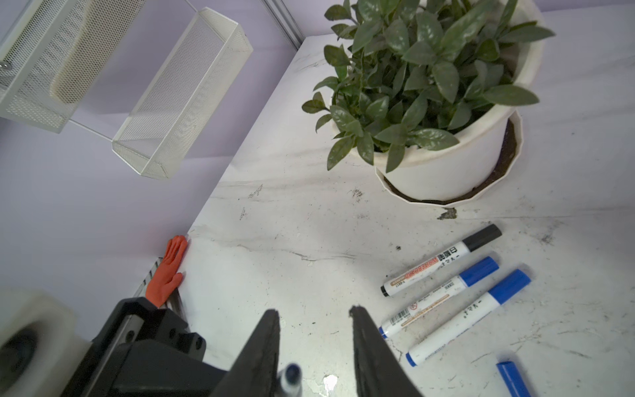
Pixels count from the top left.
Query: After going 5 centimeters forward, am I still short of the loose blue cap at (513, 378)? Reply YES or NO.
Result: NO.
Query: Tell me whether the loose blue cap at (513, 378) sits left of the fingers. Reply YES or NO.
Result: NO.
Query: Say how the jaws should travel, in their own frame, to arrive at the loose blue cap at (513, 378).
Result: 16.8 centimeters right, then 12.5 centimeters down, then 3.7 centimeters forward.
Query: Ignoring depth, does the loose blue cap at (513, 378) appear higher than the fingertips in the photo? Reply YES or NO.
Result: NO.
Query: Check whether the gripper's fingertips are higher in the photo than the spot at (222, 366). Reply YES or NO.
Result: YES.
